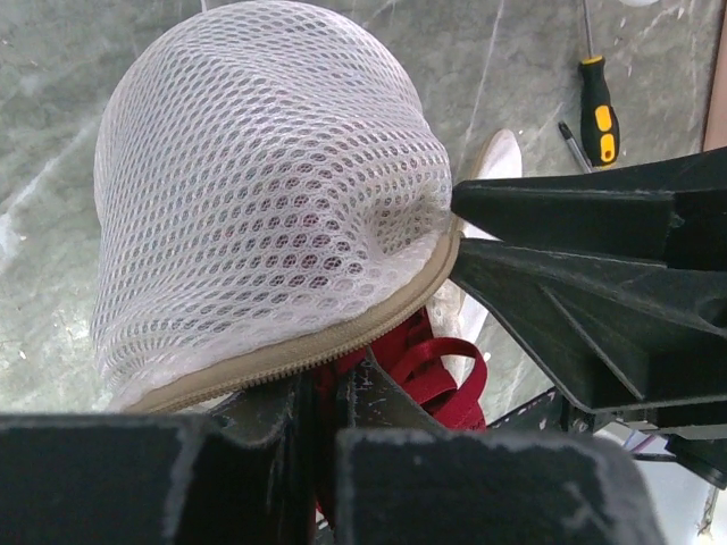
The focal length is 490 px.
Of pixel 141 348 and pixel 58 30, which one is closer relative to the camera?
pixel 141 348

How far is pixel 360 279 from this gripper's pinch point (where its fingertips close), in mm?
51

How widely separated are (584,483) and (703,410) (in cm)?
15.7

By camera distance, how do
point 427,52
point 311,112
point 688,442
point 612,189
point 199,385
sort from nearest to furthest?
point 199,385
point 311,112
point 612,189
point 427,52
point 688,442

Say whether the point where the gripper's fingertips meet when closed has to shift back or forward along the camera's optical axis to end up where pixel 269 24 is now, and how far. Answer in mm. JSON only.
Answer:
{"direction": "forward", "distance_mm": 20}

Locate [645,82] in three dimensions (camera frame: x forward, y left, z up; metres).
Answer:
(0.419, -0.240, 0.162)

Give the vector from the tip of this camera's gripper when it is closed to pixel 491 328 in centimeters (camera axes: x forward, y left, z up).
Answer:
(25.6, -11.4, -2.8)

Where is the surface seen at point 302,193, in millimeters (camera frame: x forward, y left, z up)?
(107, 13, 17)

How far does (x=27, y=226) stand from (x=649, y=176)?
0.816 ft

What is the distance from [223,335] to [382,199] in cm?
5.0

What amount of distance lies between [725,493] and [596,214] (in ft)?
3.312

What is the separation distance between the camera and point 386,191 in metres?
0.121

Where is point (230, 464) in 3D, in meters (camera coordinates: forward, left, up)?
(0.041, 0.011, -0.016)

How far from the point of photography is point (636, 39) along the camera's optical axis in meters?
0.397

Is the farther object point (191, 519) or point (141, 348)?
point (141, 348)

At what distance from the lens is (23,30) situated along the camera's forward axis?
0.650 feet

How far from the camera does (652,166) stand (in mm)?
150

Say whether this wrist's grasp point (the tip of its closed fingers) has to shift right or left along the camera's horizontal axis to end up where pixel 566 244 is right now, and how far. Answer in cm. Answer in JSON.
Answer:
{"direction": "right", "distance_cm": 7.8}

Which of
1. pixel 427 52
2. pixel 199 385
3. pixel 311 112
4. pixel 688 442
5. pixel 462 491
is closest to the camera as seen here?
pixel 462 491

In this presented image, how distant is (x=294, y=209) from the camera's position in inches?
4.14

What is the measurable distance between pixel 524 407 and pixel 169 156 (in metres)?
0.421

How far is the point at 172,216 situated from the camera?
117 millimetres

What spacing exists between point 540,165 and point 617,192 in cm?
24.8

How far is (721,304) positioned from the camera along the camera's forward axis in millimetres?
120

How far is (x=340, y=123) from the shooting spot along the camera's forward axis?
4.95 inches

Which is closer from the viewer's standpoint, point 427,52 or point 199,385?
point 199,385

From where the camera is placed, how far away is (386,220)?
4.75 inches
